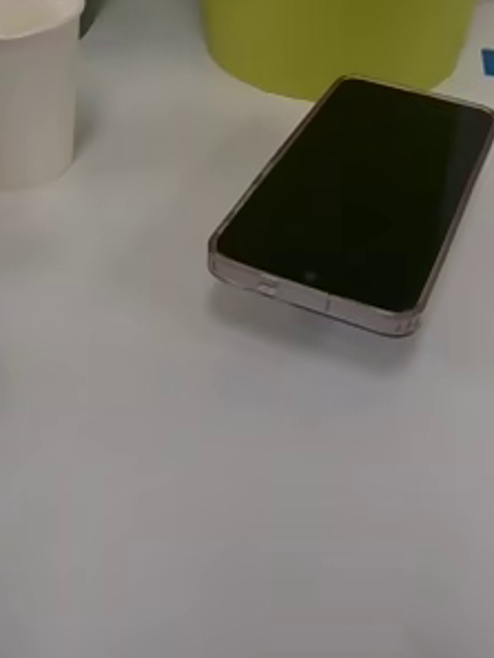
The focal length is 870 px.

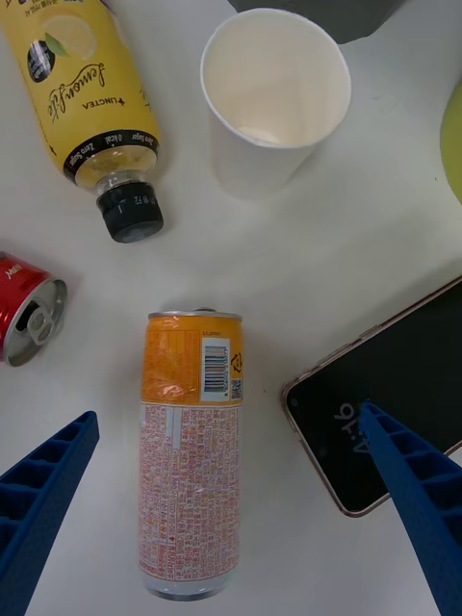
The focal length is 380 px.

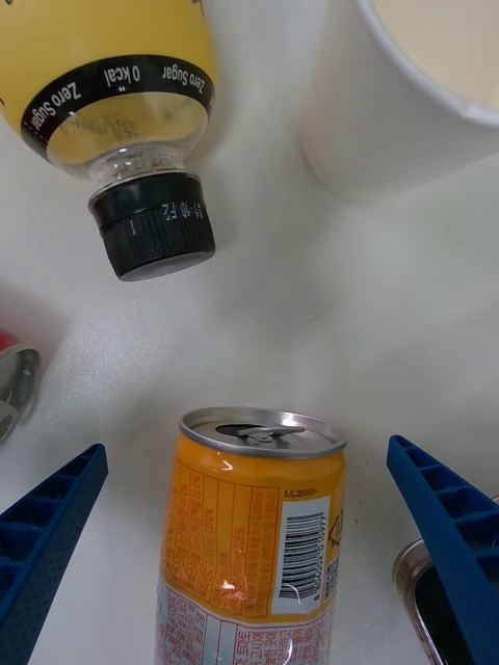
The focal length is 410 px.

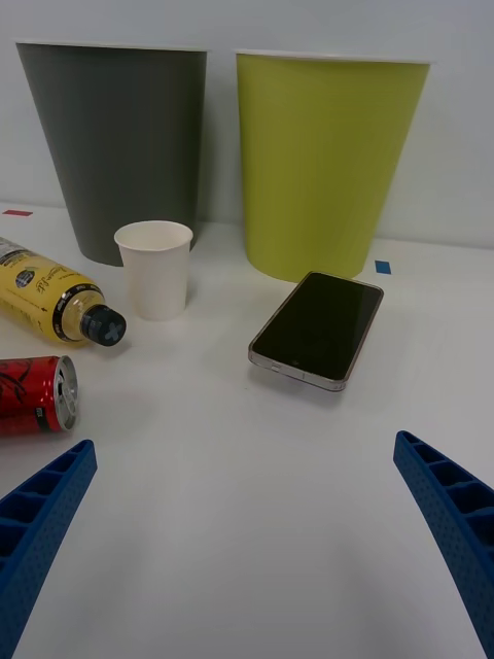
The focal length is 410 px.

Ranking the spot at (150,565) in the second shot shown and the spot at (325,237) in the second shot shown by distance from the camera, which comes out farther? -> the spot at (325,237) in the second shot shown
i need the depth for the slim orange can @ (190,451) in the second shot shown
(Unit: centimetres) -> 17.6 centimeters
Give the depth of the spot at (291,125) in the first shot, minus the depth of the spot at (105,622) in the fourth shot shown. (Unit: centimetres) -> 25.9 centimeters
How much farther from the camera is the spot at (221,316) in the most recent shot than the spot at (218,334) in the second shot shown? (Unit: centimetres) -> 23.4 centimeters
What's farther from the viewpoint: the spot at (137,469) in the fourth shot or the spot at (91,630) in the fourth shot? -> the spot at (137,469) in the fourth shot
